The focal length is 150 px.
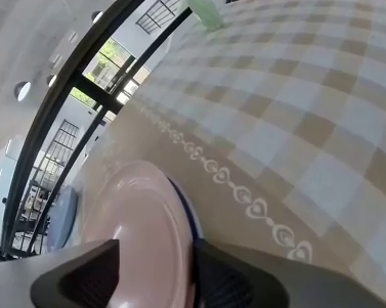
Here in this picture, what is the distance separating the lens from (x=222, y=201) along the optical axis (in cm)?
15.4

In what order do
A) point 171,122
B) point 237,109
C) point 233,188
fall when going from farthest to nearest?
point 171,122 → point 237,109 → point 233,188

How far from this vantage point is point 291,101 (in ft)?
0.527

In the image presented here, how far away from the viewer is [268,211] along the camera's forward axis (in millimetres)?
126

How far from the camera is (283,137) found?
0.491 feet

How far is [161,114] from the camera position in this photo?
313 millimetres

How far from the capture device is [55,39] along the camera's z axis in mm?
3371

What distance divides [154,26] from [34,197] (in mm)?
7434

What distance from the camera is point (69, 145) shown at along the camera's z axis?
472.1cm

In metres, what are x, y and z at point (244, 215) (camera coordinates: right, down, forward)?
(0.048, 0.055, 0.136)

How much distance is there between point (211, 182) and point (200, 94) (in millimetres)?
162

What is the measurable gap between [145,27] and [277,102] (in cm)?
816.1

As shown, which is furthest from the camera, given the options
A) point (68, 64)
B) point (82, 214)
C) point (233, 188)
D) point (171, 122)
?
point (68, 64)

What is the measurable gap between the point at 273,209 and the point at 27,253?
5.236ft

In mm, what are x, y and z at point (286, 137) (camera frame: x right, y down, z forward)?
(92, -17, 148)

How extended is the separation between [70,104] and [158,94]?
7.540 metres

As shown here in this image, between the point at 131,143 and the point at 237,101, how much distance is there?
237 mm

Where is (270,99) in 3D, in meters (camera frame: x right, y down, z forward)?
(0.093, -0.065, 0.178)

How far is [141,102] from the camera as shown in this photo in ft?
1.353

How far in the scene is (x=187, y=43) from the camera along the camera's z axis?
1.419 ft

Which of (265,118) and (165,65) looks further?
(165,65)

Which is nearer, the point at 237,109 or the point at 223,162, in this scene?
the point at 223,162

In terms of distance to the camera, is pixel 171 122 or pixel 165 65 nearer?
pixel 171 122
